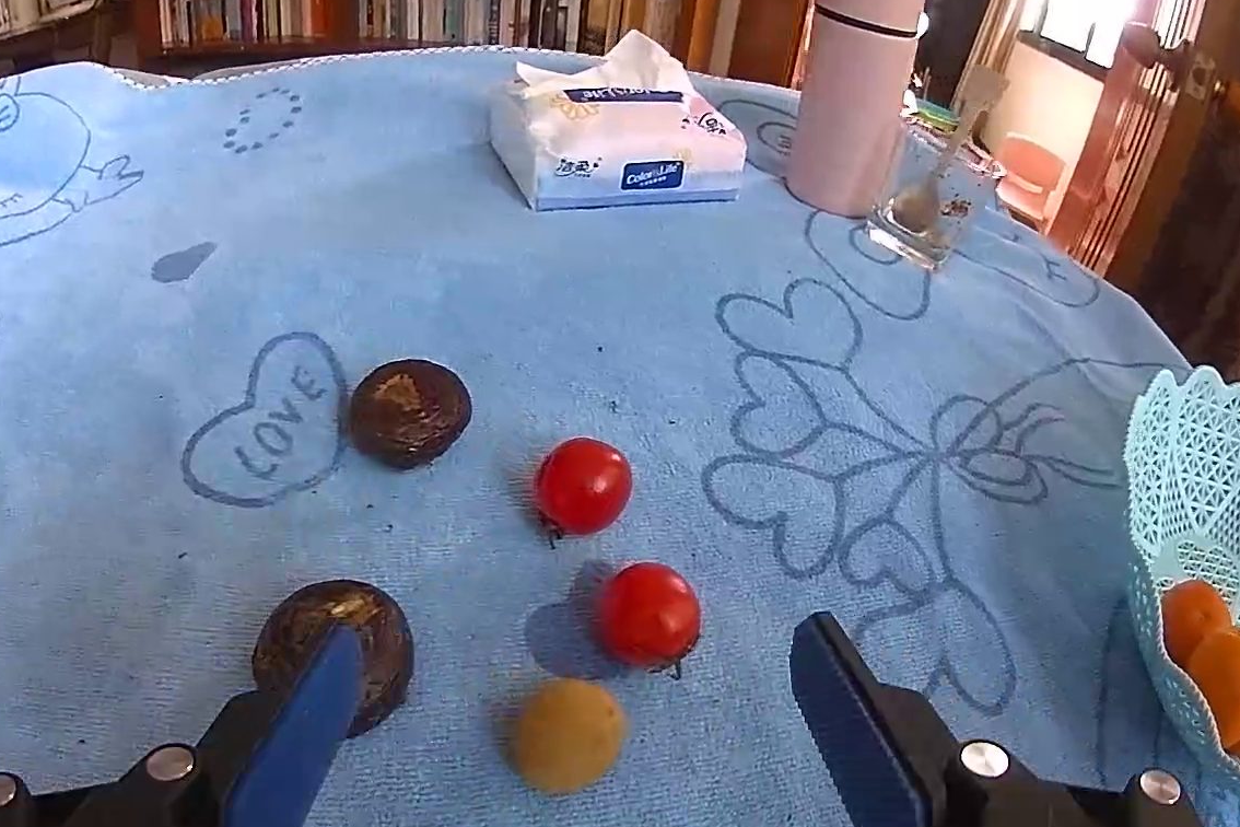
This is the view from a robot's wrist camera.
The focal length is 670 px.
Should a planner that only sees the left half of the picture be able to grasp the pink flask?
No.
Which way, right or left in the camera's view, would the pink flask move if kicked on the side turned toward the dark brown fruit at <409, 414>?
Right.
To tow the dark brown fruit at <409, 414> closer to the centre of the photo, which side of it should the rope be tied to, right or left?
Right.
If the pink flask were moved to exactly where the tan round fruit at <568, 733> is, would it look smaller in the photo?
No.
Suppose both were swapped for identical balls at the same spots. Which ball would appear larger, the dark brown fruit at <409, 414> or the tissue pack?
The dark brown fruit.
